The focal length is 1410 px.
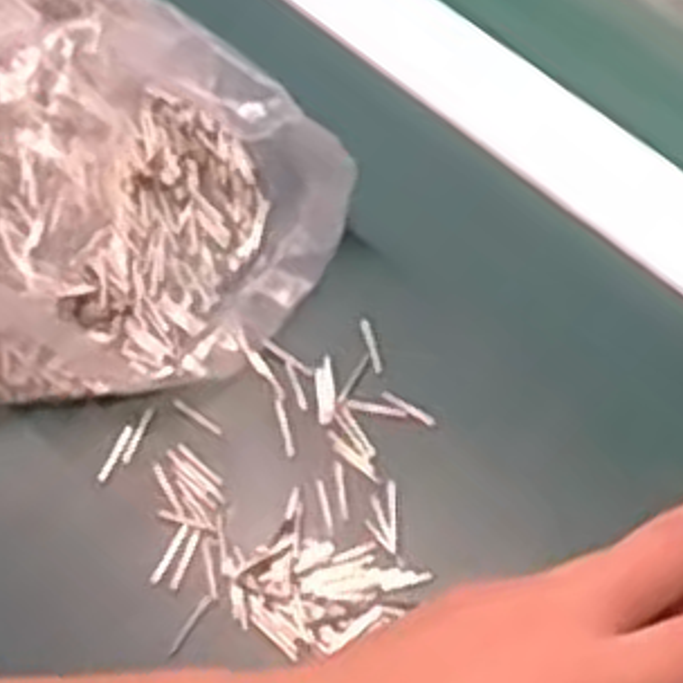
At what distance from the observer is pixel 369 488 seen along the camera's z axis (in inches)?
18.76

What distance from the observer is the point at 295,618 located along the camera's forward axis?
0.457 metres

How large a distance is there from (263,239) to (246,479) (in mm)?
93

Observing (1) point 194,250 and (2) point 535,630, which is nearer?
(2) point 535,630

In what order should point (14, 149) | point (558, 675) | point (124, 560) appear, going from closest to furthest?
point (558, 675) < point (124, 560) < point (14, 149)

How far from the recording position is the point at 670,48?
1.821 ft

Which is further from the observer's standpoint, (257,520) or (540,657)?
(257,520)

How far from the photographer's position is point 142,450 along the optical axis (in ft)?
1.606

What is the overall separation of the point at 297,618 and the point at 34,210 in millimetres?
178

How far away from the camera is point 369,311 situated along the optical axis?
50.1 centimetres

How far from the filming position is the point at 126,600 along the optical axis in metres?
0.461

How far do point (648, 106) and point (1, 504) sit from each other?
293 mm

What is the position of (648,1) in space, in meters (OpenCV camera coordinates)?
(0.124, -0.138, 0.561)

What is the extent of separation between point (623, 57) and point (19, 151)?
0.240 m

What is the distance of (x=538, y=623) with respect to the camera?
365 mm

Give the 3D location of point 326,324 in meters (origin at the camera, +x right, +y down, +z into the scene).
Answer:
(-0.005, -0.006, 0.502)

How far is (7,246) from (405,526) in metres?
0.173

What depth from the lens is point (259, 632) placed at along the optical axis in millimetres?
457

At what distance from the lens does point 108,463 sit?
1.597ft

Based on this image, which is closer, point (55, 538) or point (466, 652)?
point (466, 652)

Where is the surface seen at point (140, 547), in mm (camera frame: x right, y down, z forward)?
(-66, 67, 471)

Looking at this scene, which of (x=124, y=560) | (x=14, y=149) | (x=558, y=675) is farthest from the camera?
(x=14, y=149)

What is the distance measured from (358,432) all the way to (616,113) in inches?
7.29
